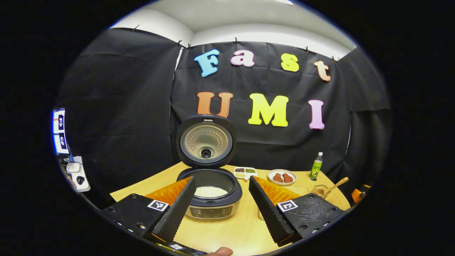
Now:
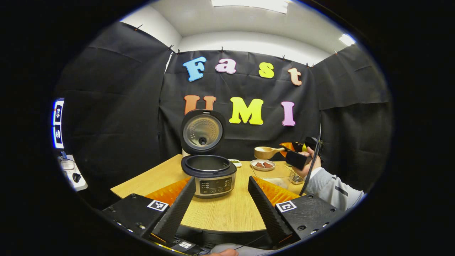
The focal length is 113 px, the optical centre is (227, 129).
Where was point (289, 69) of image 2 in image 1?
[315, 62]
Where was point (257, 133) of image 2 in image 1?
[281, 136]
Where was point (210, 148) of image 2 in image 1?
[216, 161]
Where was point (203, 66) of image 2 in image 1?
[216, 59]
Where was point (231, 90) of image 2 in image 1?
[250, 85]
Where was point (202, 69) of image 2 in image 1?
[216, 62]
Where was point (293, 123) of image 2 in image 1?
[321, 125]
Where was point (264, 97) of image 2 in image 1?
[289, 93]
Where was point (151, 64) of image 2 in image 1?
[159, 62]
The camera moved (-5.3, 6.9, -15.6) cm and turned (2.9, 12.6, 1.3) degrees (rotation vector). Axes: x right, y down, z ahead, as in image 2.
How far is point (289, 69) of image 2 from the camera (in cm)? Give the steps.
In image 1: (315, 62)
Lens distortion: too large to triangulate
Depth by eye ≈ 112.4 cm
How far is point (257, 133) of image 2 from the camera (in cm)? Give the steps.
In image 1: (281, 136)
Lens distortion: too large to triangulate
Depth by eye ≈ 118.2 cm
